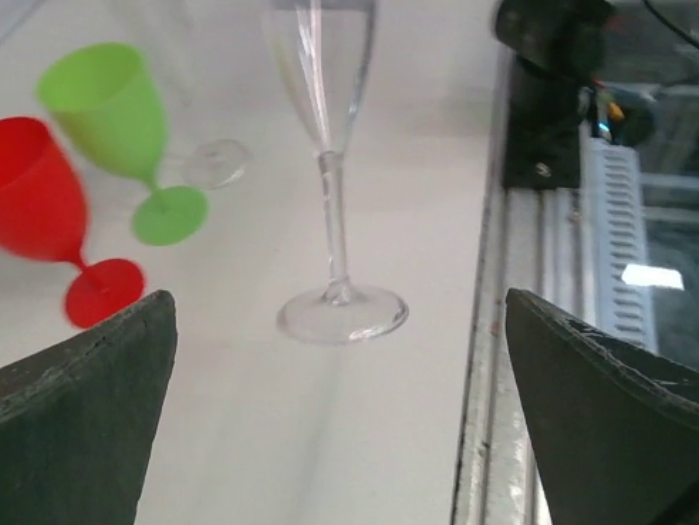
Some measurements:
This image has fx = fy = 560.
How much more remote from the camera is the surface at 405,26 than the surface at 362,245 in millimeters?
Close to 187 mm.
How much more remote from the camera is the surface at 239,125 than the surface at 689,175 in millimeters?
Close to 119 mm.
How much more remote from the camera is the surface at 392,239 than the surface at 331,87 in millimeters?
Close to 250 mm.
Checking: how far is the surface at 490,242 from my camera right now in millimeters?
472 mm or so.
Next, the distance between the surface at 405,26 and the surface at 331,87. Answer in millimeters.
Best guess: 495 mm.
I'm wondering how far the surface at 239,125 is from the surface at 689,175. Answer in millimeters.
I'd say 447 mm.
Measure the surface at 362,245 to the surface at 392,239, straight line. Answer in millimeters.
27 mm
